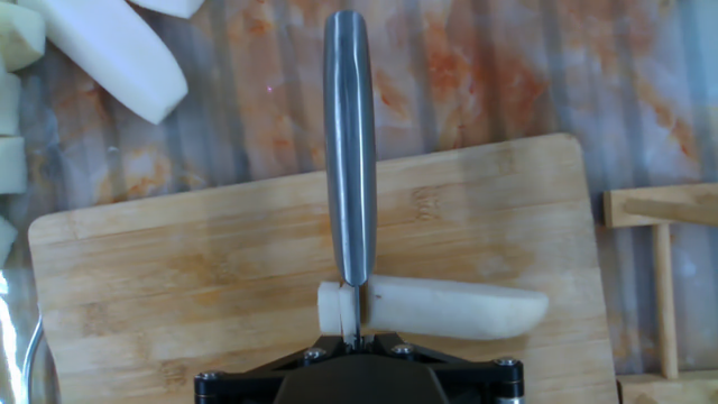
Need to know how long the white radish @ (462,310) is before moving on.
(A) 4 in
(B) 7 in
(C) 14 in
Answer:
A
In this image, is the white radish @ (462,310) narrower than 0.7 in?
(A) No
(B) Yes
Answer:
A
